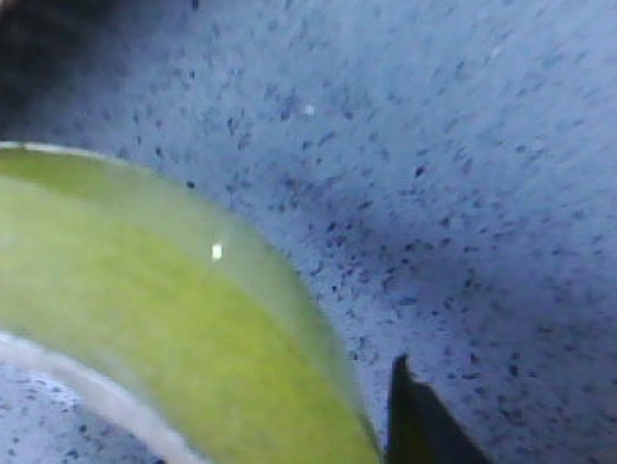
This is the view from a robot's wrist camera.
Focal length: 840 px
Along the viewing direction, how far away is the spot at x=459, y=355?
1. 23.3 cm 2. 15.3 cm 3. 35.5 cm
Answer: 1.
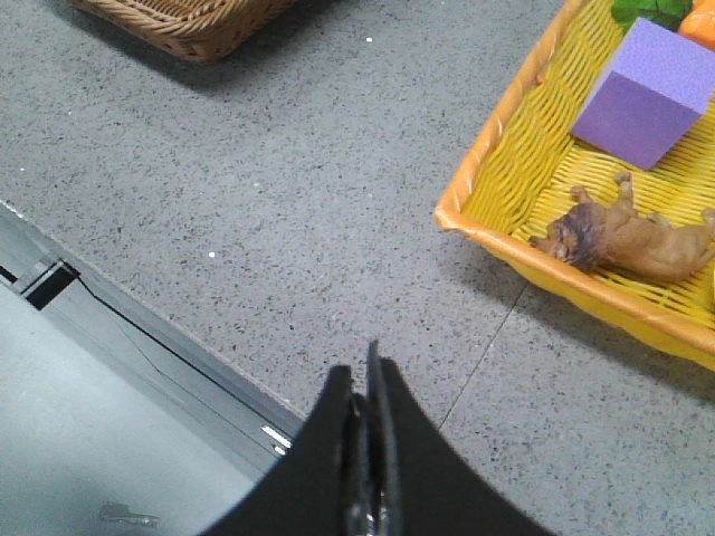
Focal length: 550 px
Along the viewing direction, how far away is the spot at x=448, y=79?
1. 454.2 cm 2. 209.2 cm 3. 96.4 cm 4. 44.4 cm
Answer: 4.
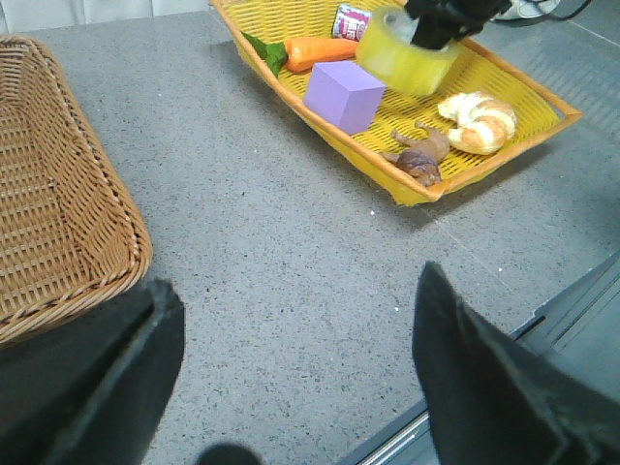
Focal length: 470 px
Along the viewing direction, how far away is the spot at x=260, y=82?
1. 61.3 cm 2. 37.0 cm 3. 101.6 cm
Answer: 1.
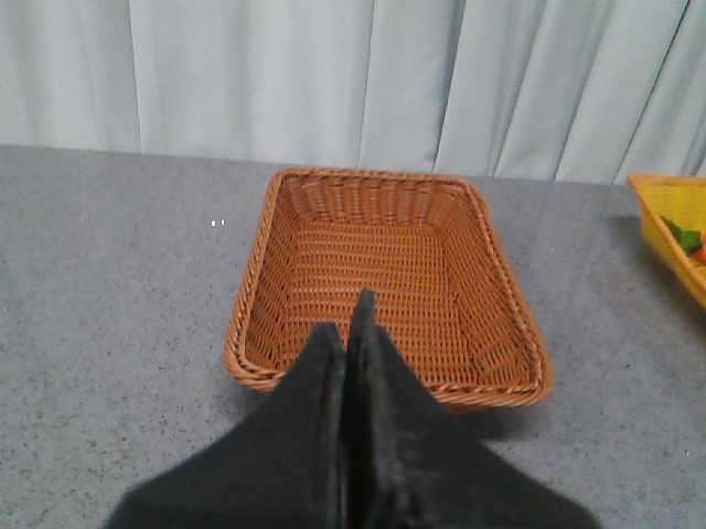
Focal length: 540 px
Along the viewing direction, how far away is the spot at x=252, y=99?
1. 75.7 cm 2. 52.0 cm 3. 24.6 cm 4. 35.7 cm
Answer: 1.
